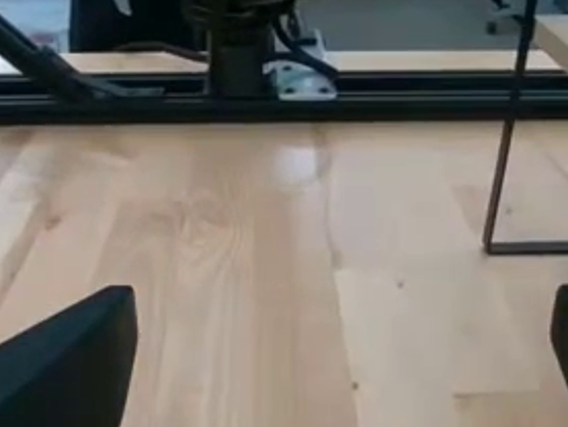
When the spot at pixel (x=372, y=101) and the spot at pixel (x=450, y=187) are compared by distance to the camera, the closer is the spot at pixel (x=450, y=187).
When the spot at pixel (x=320, y=154) and the spot at pixel (x=450, y=29) are compared by distance to the camera, the closer is the spot at pixel (x=320, y=154).
When the spot at pixel (x=70, y=382) and the spot at pixel (x=201, y=101) are compared by distance to the camera, the closer is the spot at pixel (x=70, y=382).
distance from the spot at pixel (x=13, y=115) to the spot at pixel (x=201, y=101) is roughly 16.1 centimeters
The estimated depth of the spot at pixel (x=13, y=115) from the camera is 55.8 centimeters.
The spot at pixel (x=450, y=29) and the spot at pixel (x=320, y=154) sit about 293.6 centimeters from each other.
The actual distance between the spot at pixel (x=372, y=101) and the spot at pixel (x=70, y=382) is close to 50.7 centimeters.
